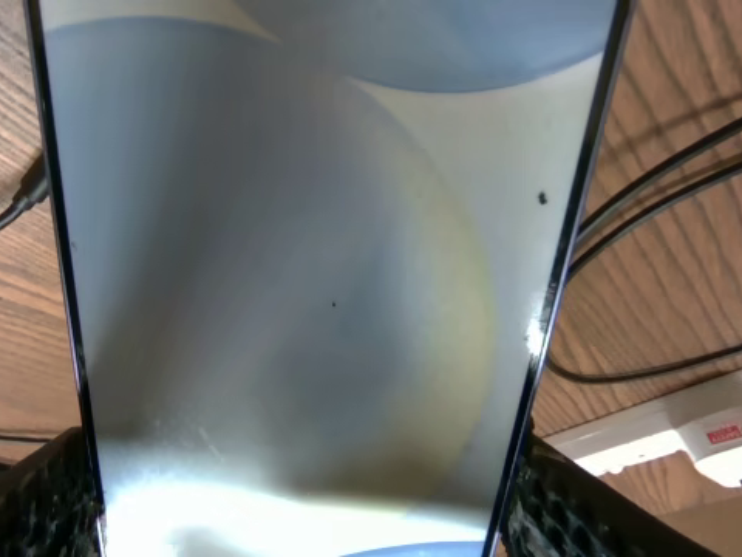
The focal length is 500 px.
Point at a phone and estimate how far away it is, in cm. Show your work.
Location: (323, 153)
Edge pixels: (62, 277), (563, 277)
Span in pixels = 563 - 62 = 501 px
True span ≈ 7.6 cm
Distance from the camera = focal length * true span / span in pixels = 500 * 7.6 / 501 = 7.6 cm
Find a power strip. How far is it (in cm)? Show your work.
Location: (636, 435)
Edge pixels: (672, 393), (695, 460)
Span in pixels = sqrt((695 - 672)^2 + (460 - 393)^2) = 71 px
True span ≈ 4.7 cm
Distance from the camera = focal length * true span / span in pixels = 500 * 4.7 / 71 = 33.1 cm
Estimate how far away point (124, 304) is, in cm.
7.8
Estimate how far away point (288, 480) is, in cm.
9.0
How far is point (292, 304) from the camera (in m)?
0.078
